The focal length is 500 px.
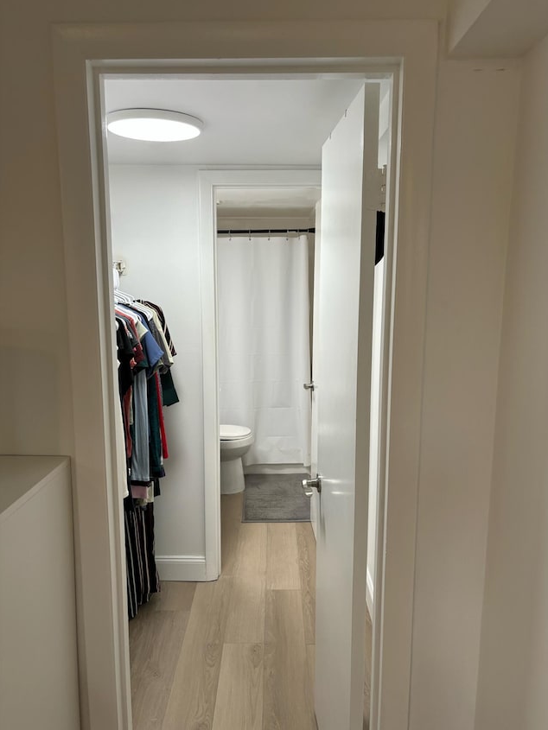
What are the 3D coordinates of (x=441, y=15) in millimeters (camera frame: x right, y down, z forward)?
(328, -686, 989)

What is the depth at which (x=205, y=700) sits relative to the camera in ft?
6.25

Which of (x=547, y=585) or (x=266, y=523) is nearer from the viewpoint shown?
(x=547, y=585)

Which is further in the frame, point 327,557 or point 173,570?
point 173,570

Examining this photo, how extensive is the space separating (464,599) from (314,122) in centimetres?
158

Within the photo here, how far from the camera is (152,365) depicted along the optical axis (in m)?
2.09

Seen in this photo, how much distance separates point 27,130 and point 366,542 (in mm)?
1208

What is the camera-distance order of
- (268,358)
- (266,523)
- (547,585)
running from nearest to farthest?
(547,585) < (266,523) < (268,358)

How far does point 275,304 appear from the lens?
411cm

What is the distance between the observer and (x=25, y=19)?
1.01 meters

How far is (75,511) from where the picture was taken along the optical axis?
1.15m

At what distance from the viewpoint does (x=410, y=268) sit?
1057 millimetres

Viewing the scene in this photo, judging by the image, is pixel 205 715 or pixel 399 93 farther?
pixel 205 715

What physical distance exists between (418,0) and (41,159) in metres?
0.82

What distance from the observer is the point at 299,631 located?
2322 millimetres

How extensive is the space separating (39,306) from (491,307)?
3.21 ft

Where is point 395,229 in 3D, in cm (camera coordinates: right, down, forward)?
(26, -29, 106)

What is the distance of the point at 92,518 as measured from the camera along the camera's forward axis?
3.78 ft

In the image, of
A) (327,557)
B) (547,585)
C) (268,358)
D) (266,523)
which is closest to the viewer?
(547,585)

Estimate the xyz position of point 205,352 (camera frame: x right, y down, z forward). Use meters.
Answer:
(-0.35, -0.06, 2.53)

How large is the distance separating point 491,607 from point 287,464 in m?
3.22

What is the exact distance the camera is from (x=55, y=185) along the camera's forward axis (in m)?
1.06

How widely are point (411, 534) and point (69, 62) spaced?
1.23 m
